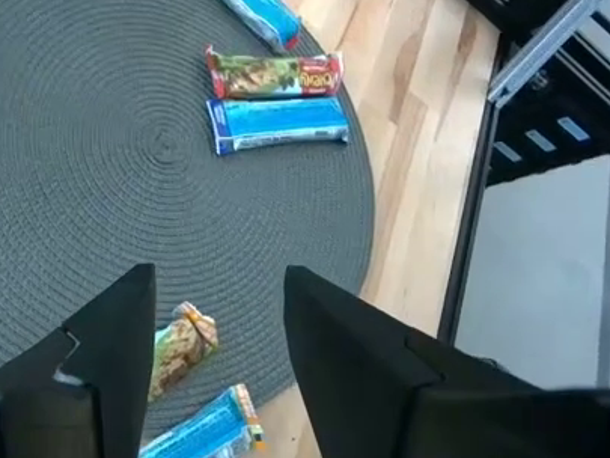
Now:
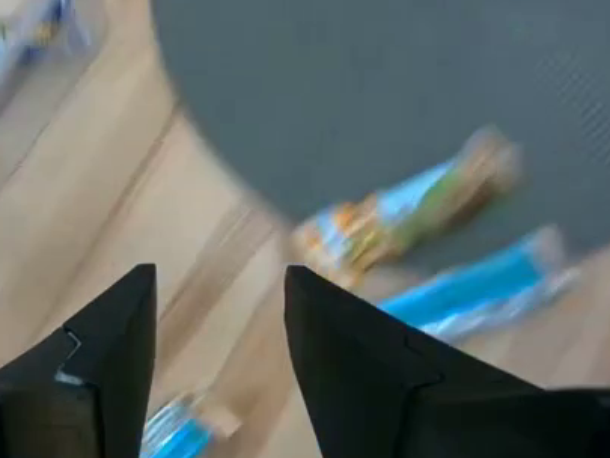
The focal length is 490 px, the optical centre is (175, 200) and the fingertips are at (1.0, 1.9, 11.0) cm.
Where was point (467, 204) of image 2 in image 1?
[176, 370]
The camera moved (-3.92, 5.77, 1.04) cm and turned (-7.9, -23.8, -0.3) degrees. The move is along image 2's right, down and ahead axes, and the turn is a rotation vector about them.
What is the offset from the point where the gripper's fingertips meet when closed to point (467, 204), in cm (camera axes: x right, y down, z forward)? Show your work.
Match in image 1: (176, 370)
Lens distortion: small
Without the rotation = (176, 370) rotated by (7.9, 23.8, 0.3) degrees = (387, 309)
Shift in y = 309 − 204 = 105 px
Pixels from centre = 309 − 200 = 109 px
Depth = (focal length × move down − pixels from centre × move ahead) ÷ shift = (490 × 5.77 − 109 × 1.04) ÷ 105 = (2827.3 − 113.36) ÷ 105 = 2713.94 ÷ 105 = 25.8 cm
Right of the camera ≈ 15.5 cm
Down from the camera ≈ 0.2 cm
From the fingertips = (right, down, depth) − fingertips = (15.5, 0.2, 25.8) − (1.0, 1.9, 11.0) = (14.5, -1.7, 14.8) cm
If I closed now, would that point be between the fingertips? no
